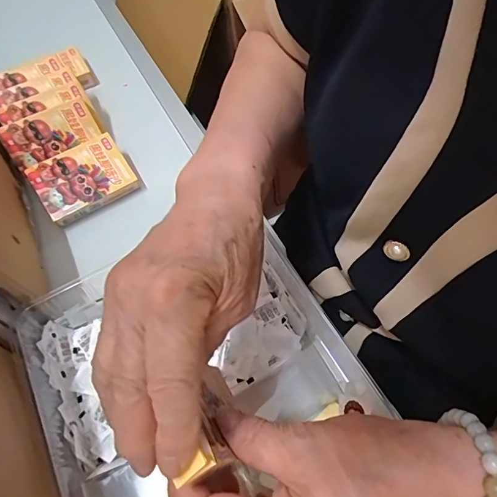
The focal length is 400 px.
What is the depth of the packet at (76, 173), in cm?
42.3
